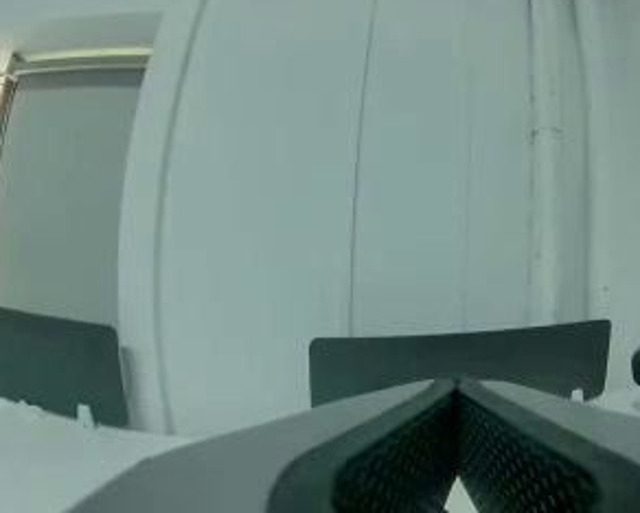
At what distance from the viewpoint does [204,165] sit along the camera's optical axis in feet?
2.74

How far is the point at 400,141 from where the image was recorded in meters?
0.82

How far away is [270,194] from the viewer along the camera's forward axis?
833 mm

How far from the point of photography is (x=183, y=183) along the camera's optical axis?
83.7 cm

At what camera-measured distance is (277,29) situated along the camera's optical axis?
32.26 inches

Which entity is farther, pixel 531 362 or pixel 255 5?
pixel 255 5

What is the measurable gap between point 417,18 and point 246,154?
62.8cm

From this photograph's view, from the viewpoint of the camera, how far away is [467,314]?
0.83 metres

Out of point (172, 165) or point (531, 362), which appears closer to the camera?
point (531, 362)

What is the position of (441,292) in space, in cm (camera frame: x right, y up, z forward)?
(31.1, -10.1, 82.9)

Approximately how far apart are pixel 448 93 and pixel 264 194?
22.42 inches

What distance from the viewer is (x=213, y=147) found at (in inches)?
32.77

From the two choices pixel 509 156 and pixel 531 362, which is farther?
pixel 509 156

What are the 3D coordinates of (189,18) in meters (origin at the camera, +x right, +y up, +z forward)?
(-0.400, 0.611, 0.807)

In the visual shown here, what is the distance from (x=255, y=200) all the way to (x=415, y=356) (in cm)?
51.9

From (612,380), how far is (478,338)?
66.4 cm

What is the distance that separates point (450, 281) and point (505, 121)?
51.1cm

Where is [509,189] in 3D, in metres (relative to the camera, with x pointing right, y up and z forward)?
(0.528, 0.191, 0.816)

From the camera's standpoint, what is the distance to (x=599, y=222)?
719 millimetres

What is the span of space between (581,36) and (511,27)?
0.28 metres

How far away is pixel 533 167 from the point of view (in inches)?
30.61
